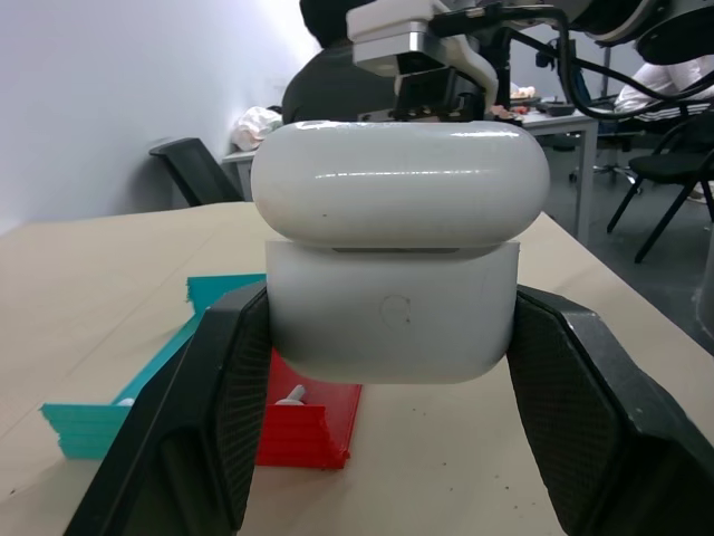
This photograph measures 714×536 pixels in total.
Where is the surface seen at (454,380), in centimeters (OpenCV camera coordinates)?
(2.0, 2.2, 8.7)

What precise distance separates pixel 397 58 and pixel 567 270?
10.42 inches

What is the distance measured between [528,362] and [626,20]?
1.038 ft

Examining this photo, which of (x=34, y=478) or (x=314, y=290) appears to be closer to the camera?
(x=314, y=290)

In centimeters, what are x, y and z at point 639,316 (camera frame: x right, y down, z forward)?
(20.9, 3.4, 31.6)

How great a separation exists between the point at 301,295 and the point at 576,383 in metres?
0.049

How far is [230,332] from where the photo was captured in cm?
7.3

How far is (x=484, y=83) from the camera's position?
0.275 metres

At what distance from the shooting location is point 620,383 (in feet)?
0.200

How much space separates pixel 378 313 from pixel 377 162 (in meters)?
0.028

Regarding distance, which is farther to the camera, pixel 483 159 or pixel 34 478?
pixel 34 478

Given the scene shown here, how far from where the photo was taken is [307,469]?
0.215m

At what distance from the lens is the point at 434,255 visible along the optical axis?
3.22 inches

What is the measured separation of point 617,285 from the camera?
1.194ft

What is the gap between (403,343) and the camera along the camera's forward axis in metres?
0.084

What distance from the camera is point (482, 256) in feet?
0.268

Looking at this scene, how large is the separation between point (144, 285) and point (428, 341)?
45.8cm

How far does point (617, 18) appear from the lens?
0.289 metres

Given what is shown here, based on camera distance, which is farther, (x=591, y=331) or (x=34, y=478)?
(x=34, y=478)

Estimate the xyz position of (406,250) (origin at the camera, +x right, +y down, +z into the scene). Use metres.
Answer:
(0.010, -0.004, 0.082)

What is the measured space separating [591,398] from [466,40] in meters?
0.237
